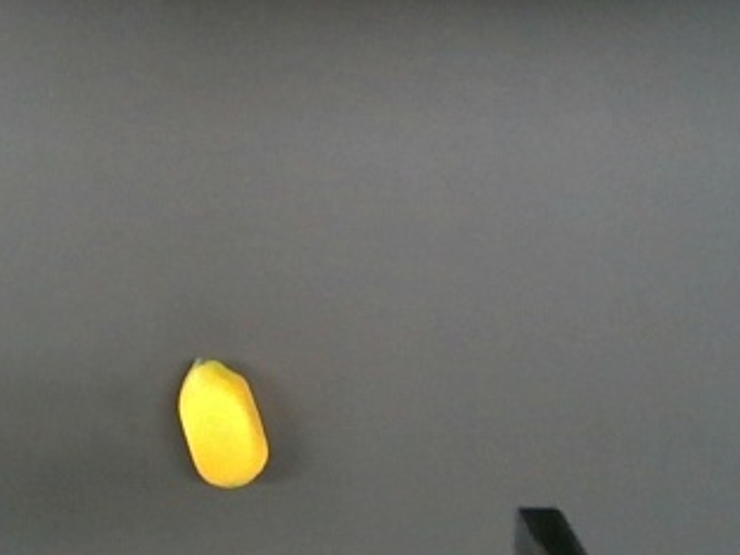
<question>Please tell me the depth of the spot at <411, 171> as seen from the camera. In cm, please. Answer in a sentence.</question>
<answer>The spot at <411, 171> is at a depth of 60.8cm.</answer>
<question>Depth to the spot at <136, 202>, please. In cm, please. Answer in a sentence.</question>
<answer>The scene depth at the spot at <136, 202> is 59.8cm.</answer>
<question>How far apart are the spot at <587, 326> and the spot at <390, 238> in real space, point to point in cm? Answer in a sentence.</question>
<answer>The Euclidean distance from the spot at <587, 326> to the spot at <390, 238> measures 14.1cm.</answer>
